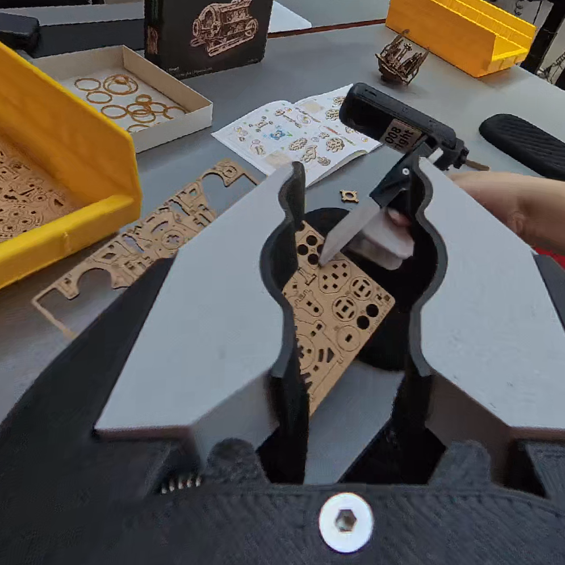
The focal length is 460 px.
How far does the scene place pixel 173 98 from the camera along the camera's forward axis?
588 millimetres

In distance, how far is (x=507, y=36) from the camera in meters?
0.92

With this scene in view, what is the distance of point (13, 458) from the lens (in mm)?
72

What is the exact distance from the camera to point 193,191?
399 mm

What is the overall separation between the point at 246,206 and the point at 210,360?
45 mm

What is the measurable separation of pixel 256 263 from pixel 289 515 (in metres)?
0.05

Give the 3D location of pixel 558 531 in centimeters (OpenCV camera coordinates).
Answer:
(3.0, 2.6, 5.0)

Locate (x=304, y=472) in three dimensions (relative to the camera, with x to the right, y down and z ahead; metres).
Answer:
(0.020, 0.121, 0.334)

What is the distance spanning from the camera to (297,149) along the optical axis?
55.4 centimetres

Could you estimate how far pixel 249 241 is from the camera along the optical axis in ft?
0.33

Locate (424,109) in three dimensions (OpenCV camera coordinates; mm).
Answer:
(244, -299, 715)

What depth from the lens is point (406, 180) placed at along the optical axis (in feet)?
1.11

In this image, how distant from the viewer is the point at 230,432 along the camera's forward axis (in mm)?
74

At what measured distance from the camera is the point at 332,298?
343 mm
